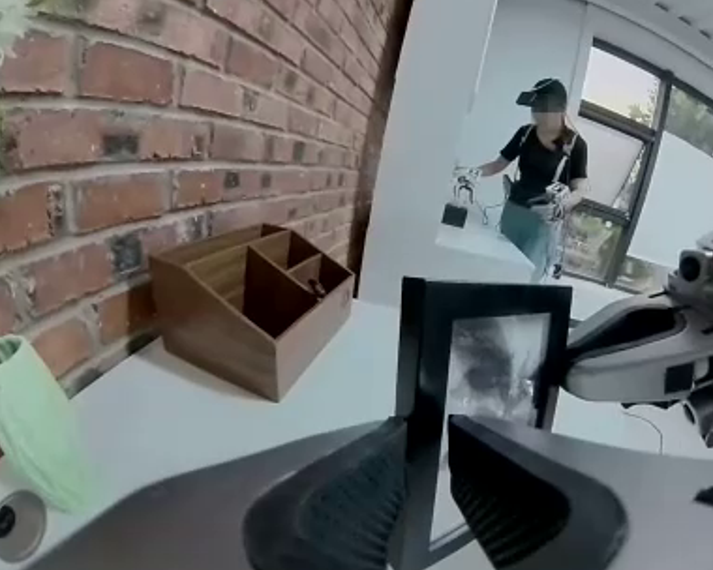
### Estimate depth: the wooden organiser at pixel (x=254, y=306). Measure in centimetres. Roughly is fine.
36 cm.

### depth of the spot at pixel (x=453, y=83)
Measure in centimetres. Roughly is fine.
71 cm.

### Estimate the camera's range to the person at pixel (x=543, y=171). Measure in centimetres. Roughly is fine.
115 cm.

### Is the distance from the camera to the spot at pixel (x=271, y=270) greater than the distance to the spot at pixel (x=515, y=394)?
Yep.

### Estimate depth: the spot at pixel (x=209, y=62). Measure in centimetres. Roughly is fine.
28 cm.

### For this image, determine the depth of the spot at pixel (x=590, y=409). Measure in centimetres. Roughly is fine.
27 cm.

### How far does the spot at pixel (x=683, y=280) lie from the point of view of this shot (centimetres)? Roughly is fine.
11 cm.

